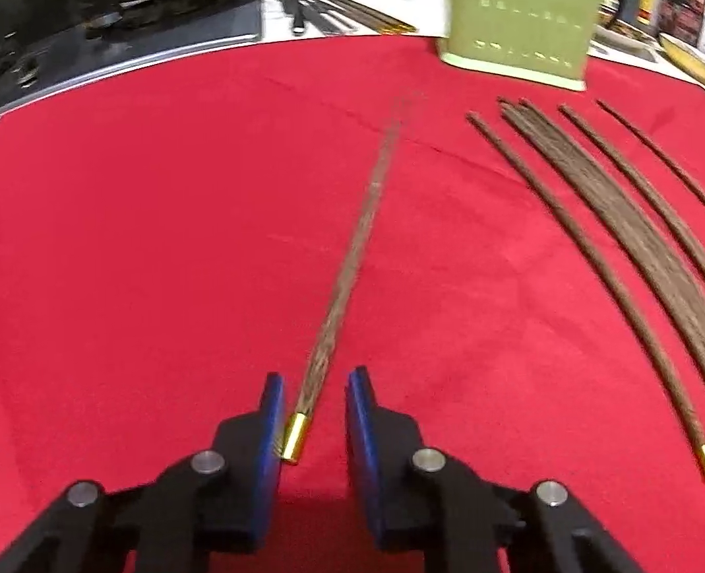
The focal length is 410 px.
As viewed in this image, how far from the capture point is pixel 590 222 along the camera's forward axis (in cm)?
19.1

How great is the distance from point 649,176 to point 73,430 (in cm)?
35.8

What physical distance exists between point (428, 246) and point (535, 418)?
3.34 inches

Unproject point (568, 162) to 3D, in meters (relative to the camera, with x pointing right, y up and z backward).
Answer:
(0.135, 0.076, -0.218)

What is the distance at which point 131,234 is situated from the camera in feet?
0.583

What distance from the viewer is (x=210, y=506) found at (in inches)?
2.51

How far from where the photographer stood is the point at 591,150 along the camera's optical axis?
23.8cm

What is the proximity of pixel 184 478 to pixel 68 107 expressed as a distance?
374mm

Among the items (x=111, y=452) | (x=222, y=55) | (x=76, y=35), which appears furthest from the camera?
(x=76, y=35)

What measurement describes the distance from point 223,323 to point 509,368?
4.25 inches

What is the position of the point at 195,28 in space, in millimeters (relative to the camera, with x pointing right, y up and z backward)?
(-179, 309, -387)

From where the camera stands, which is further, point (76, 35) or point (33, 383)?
point (76, 35)

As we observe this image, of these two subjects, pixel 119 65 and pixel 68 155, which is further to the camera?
pixel 119 65

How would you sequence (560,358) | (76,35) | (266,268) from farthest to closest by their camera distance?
(76,35) → (266,268) → (560,358)

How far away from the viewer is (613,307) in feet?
0.513

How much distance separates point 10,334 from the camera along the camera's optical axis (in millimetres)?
139

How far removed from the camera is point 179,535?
5.2cm

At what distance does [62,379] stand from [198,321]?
63mm

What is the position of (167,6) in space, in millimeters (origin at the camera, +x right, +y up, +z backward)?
(-244, 388, -420)

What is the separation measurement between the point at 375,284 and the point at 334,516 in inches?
3.51

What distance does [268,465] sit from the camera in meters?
0.079

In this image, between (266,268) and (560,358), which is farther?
(266,268)

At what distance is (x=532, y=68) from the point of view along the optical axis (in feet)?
0.990
